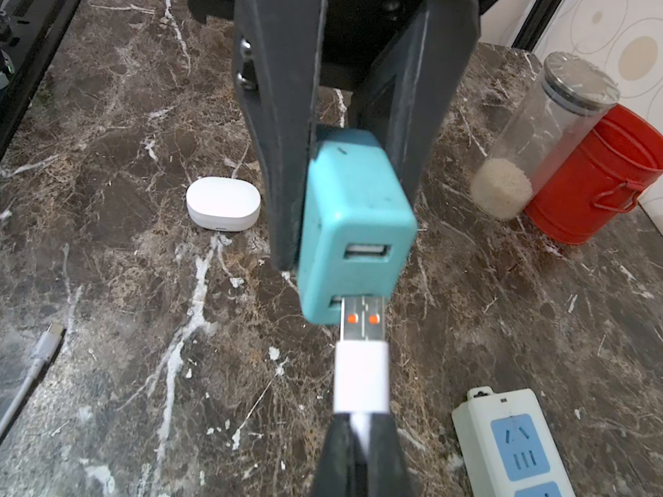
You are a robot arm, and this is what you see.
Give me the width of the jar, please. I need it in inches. Roughly 2.4 inches
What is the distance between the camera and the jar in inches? Roughly 12.3 inches
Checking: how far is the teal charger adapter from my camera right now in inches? Roughly 3.7 inches
